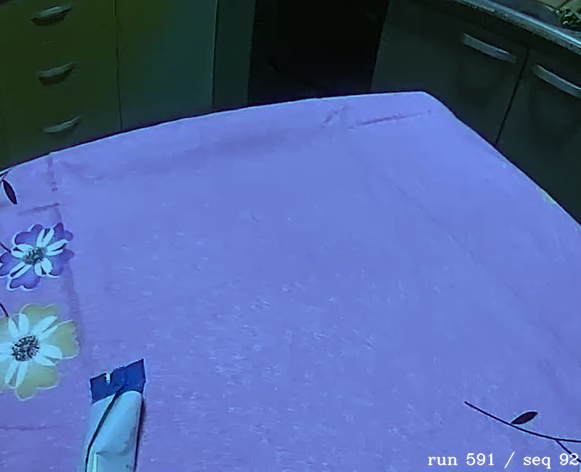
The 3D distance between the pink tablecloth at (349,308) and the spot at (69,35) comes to 163.7 centimetres.
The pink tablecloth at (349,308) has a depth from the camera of 30.5 centimetres.
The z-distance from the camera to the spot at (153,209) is 37.2 centimetres.
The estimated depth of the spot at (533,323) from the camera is 30.4 centimetres.
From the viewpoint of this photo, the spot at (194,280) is 31.8 centimetres away.
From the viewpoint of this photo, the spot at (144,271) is 32.3 centimetres away.
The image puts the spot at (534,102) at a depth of 86.5 centimetres.
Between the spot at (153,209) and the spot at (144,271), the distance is 6.6 centimetres.
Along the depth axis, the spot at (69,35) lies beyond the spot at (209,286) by 119.0 centimetres.
